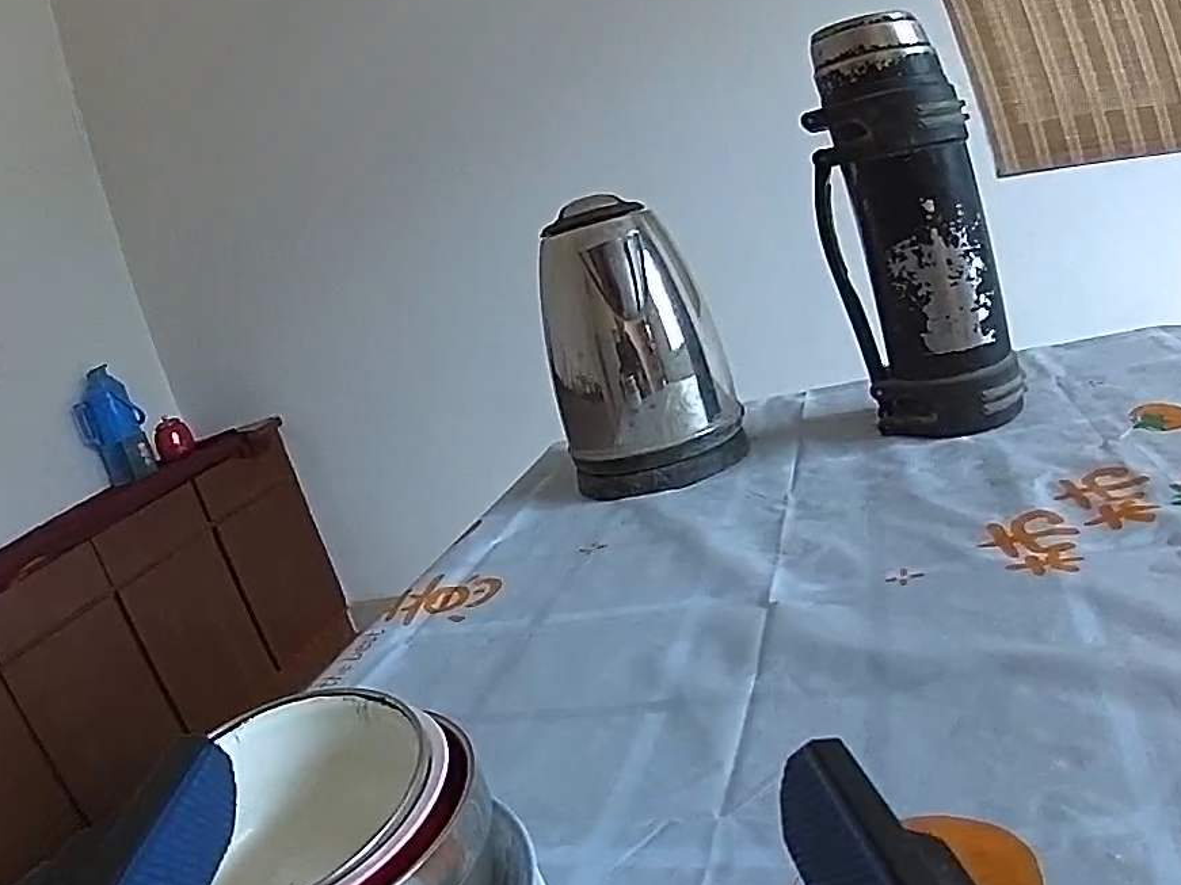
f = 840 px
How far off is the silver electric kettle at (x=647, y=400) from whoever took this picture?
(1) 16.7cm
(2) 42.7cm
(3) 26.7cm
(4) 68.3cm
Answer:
4
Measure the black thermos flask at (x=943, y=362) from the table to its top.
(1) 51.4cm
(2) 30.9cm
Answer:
2
